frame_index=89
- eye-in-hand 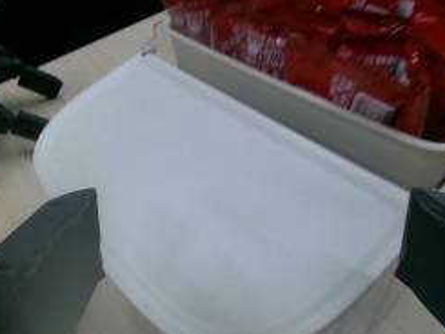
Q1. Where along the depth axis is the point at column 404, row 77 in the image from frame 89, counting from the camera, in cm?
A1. 13

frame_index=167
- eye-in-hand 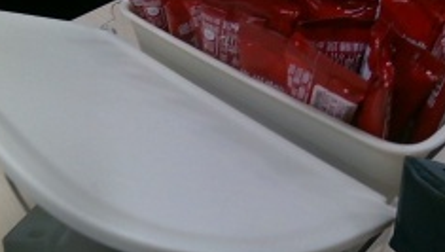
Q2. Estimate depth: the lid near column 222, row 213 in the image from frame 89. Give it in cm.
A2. 15

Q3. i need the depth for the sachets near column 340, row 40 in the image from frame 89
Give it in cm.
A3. 16

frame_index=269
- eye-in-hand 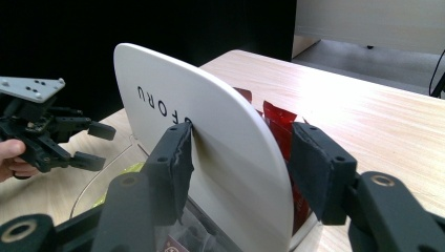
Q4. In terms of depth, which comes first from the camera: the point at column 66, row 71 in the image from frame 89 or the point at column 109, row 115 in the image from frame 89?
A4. point at column 109, row 115 in the image from frame 89

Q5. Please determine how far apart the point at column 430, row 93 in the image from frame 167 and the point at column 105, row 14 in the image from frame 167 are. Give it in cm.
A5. 47

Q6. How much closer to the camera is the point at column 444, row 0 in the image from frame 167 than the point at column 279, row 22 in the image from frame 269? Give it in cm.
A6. 110

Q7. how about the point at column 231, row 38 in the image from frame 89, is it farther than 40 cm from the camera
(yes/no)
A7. no

